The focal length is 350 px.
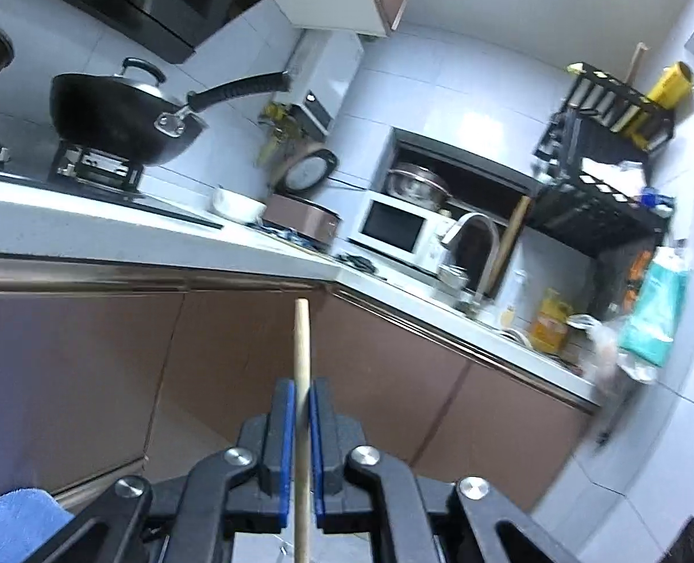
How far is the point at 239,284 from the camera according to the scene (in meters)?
0.559

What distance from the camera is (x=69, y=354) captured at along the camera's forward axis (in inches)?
10.95

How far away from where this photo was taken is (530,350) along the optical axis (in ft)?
3.145

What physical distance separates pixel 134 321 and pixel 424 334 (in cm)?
75.1

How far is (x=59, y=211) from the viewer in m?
0.216

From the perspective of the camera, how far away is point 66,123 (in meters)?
0.394

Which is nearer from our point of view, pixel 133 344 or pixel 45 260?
pixel 45 260

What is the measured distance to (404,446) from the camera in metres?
0.938

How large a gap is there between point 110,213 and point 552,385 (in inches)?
41.19

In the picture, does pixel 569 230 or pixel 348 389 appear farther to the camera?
pixel 569 230

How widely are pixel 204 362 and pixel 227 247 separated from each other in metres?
0.210

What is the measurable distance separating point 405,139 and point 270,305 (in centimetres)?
127.9

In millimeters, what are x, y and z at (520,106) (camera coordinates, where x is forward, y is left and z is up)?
(1391, -849, 826)

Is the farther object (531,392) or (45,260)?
(531,392)

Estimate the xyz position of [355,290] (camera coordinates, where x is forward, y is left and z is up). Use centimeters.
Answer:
(100.0, -2.5, -2.6)

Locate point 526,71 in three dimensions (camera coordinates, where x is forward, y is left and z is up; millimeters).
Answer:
(1382, -934, 1047)

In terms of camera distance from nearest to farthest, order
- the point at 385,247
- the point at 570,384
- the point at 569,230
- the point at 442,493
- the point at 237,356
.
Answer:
the point at 442,493 < the point at 237,356 < the point at 570,384 < the point at 569,230 < the point at 385,247

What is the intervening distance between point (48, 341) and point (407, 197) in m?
1.438

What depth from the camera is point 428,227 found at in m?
1.432

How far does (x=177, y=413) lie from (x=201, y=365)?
9.8 centimetres

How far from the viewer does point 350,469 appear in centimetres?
7.5

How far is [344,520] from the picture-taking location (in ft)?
0.210

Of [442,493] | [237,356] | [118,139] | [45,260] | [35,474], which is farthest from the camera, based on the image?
[237,356]
